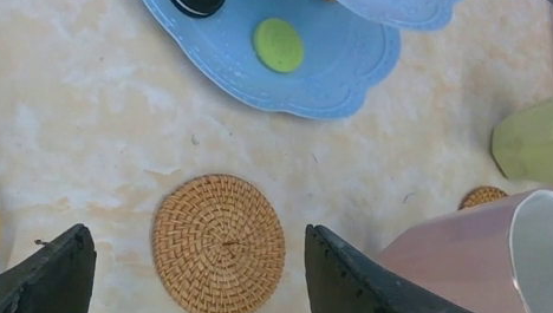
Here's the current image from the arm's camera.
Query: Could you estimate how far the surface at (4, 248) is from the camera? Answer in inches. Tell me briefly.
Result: Around 10.3 inches.
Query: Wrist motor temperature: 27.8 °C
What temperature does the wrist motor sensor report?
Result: 27.8 °C
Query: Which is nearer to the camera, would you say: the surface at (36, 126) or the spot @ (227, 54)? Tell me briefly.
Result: The surface at (36, 126) is nearer the lens.
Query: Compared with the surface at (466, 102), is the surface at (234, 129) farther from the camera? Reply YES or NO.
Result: NO.
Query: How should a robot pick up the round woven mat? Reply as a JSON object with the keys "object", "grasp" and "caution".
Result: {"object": "round woven mat", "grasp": "pinch it by its edge", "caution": "grip gently so the weave is not damaged"}
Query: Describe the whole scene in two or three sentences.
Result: A gripper with two black fingers is over a cream and tan mottled surface, with a round woven mat below it. A blue dish with a wavy edge sits at the top and holds a green disc and a dark round item. A pink cup-like container and a green one stand on the right, with part of another woven mat near them.
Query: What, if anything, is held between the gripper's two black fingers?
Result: Nothing, it is empty
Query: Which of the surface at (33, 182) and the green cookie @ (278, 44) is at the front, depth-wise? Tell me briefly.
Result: the surface at (33, 182)
